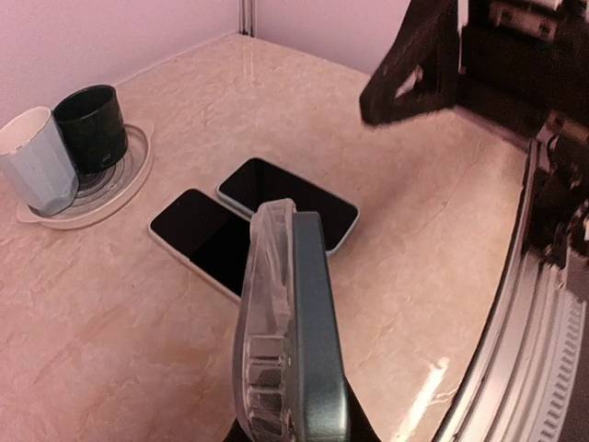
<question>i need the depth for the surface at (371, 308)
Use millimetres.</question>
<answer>about 285 millimetres</answer>
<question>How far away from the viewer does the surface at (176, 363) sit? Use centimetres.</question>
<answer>about 24.3 centimetres</answer>
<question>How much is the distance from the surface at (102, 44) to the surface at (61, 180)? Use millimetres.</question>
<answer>about 364 millimetres</answer>
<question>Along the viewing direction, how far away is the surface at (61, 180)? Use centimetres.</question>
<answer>about 29.2 centimetres</answer>
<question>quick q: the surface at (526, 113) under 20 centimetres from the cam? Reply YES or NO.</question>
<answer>YES</answer>
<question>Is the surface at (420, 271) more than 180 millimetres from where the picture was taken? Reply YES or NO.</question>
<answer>YES</answer>
